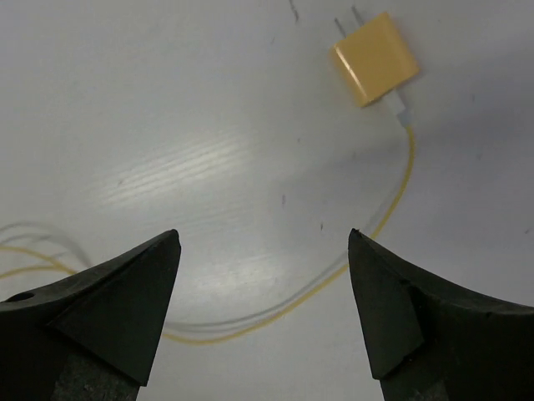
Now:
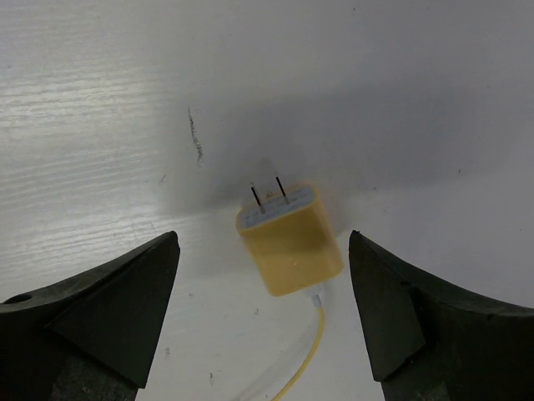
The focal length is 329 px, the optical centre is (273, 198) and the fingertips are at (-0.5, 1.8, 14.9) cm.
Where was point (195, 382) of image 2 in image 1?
[309, 234]
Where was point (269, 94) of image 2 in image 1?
out of view
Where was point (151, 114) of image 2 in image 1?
out of view
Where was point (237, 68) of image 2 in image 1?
out of view
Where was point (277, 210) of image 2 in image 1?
[355, 31]
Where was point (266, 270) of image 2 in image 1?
[355, 77]
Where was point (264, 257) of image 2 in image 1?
[351, 66]
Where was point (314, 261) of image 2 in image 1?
[393, 63]
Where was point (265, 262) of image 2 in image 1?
[352, 70]
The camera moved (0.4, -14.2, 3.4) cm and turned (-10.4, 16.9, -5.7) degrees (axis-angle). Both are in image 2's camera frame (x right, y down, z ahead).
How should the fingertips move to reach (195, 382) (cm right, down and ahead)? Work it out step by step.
Match in image 1: (309, 234)
Lens distortion: small
Without the rotation = (309, 234) rotated by (10.4, -16.9, 5.7) degrees = (210, 172)
Shift in y = 172 − 382 = -210 px
Pixels from centre = 172 − 198 = -26 px
Depth = (focal length × move down − pixels from centre × move ahead) / shift = (329 × (-14.2) − (-26) × 3.4) / (-210) = (-4671.8 − (-88.4)) / (-210) = -4583.4 / (-210) = 21.8 cm
Right of the camera = (x − centre x) × depth / focal length = (195 − 273) × 21.8 / 329 = -5.2 cm
Down from the camera = (y − centre y) × depth / focal length = (382 − 198) × 21.8 / 329 = 12.2 cm
From the fingertips = (right, down, depth) − fingertips = (-5.2, 12.2, 21.8) − (-0.5, 1.8, 14.9) = (-4.7, 10.4, 6.9) cm
Between the fingers? no
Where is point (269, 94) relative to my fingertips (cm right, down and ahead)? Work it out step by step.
Match in image 1: out of view, so can't triangulate
Estimated depth ≈ 15.1 cm
Right of the camera = (x − centre x) × depth / focal length = (269 − 273) × 15.1 / 329 = -0.2 cm
Down from the camera = (y − centre y) × depth / focal length = (94 − 198) × 15.1 / 329 = -4.8 cm
From the fingertips = (right, down, depth) − fingertips = (-0.2, -4.8, 15.1) − (-0.5, 1.8, 14.9) = (0.3, -6.6, 0.2) cm
Between the fingers? no
